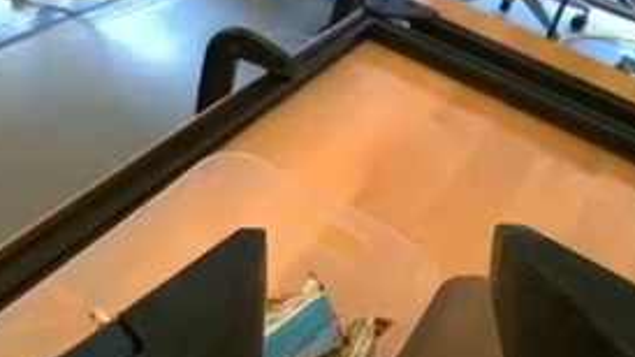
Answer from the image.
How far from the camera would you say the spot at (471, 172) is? about 59.6 centimeters
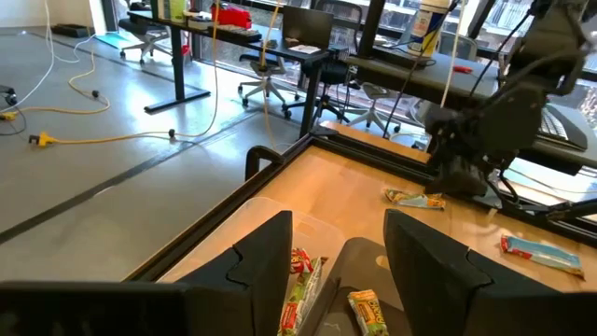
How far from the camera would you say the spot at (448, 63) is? about 112.4 centimeters
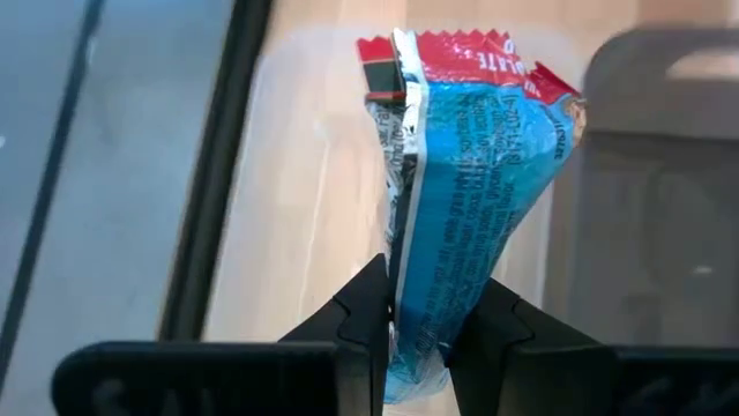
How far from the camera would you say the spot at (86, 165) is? about 130.0 centimeters
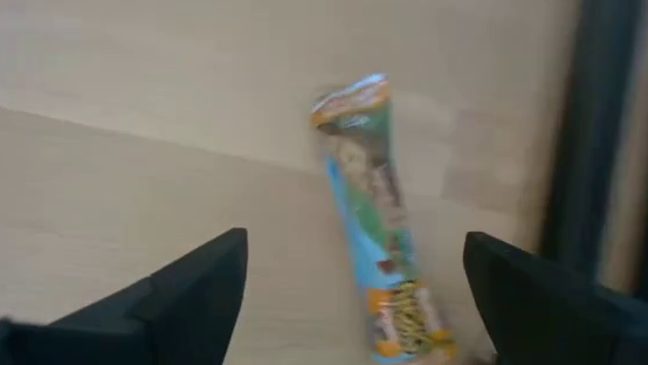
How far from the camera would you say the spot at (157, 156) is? about 17.1 centimeters
